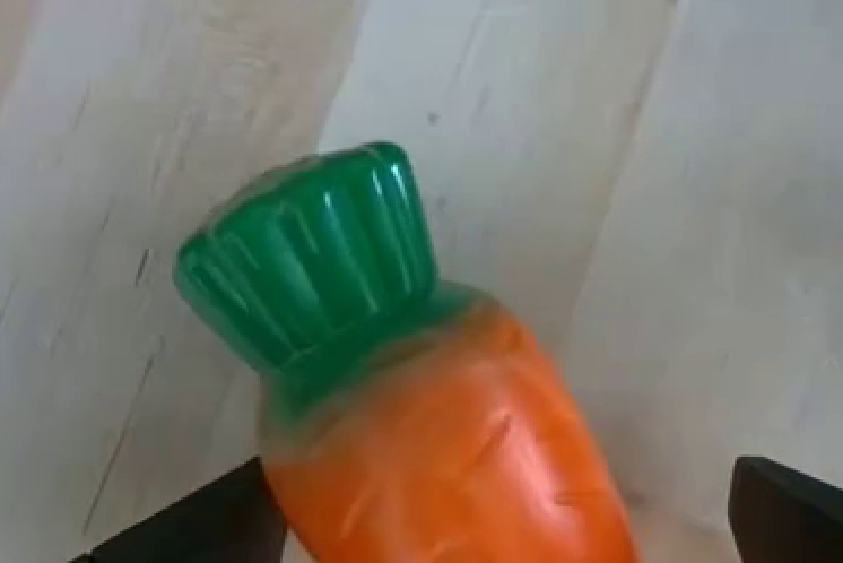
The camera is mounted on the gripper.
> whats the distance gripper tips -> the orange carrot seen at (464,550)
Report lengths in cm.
3.3 cm
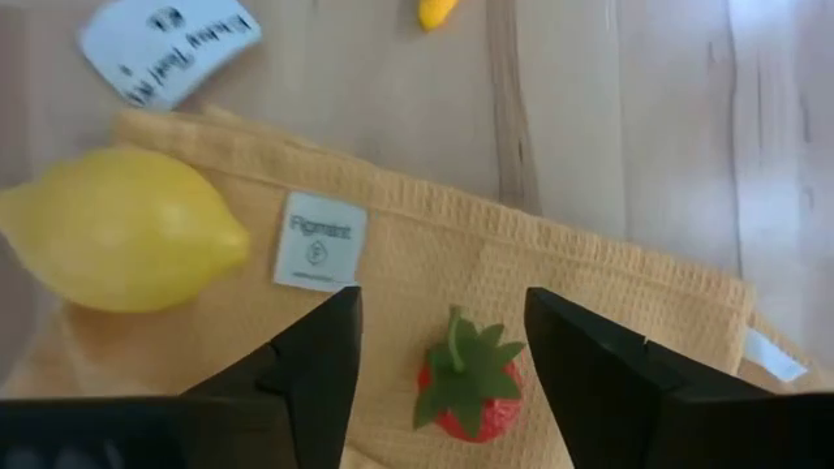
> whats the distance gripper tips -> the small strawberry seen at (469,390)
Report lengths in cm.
4.1 cm
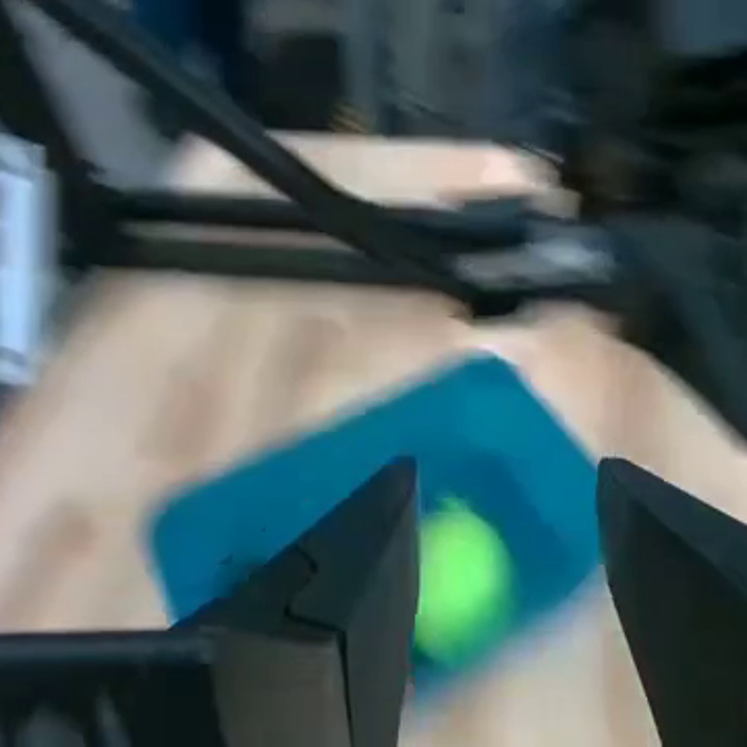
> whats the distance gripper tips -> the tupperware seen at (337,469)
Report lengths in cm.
24.5 cm
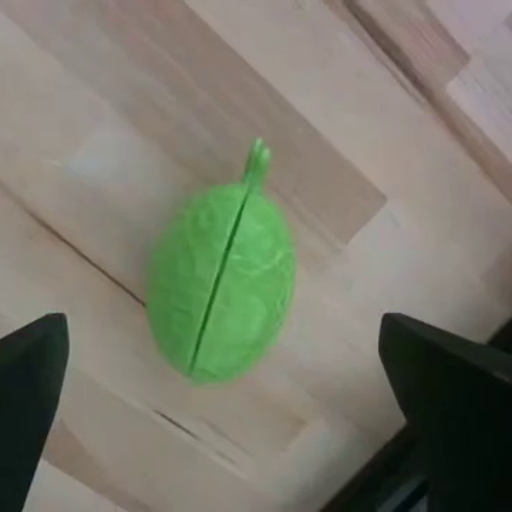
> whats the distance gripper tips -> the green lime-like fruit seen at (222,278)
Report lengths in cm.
3.3 cm
